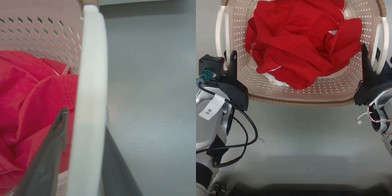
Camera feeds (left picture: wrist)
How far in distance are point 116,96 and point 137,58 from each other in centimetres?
7.2

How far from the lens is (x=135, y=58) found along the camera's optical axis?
8.92 inches

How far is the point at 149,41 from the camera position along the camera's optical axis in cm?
23.0

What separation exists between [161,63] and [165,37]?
44 millimetres

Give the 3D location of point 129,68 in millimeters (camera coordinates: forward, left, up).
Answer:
(223, -49, 46)

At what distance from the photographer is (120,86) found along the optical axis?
0.709ft

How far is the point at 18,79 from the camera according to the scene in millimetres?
165

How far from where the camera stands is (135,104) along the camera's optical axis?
0.203 meters

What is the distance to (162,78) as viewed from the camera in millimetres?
210

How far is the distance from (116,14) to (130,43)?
0.063 m

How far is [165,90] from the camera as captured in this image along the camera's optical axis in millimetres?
204

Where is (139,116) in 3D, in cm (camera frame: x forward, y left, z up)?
(19.6, -5.9, -2.6)

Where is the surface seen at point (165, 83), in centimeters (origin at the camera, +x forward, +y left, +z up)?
(20.7, -9.7, 2.0)

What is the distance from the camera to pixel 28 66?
0.559 feet

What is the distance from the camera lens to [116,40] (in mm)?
240

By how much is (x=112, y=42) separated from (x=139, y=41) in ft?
0.143
